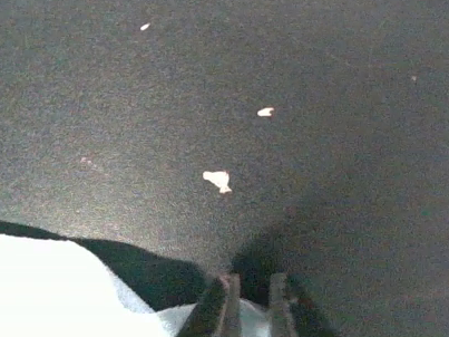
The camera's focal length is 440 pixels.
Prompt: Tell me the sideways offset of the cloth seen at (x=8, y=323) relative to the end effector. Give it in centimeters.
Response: 5.7 to the left

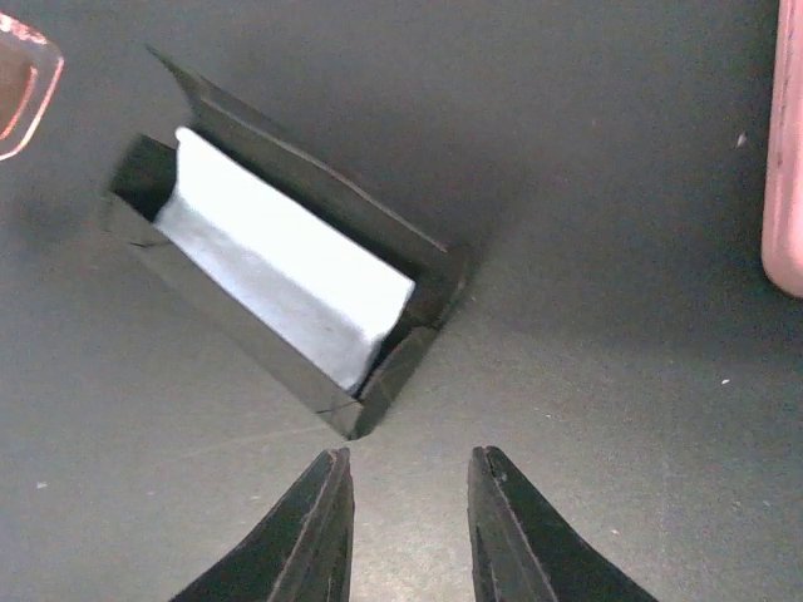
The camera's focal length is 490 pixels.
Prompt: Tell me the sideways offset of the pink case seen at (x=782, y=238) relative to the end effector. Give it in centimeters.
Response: 11.0 to the right

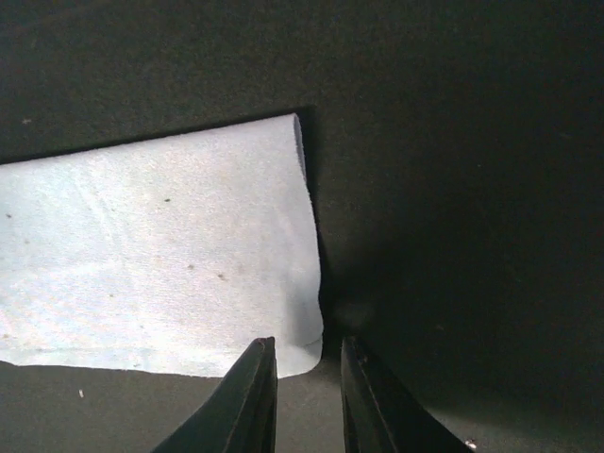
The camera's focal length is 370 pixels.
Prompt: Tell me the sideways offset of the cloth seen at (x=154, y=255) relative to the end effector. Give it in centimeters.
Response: 4.7 to the left

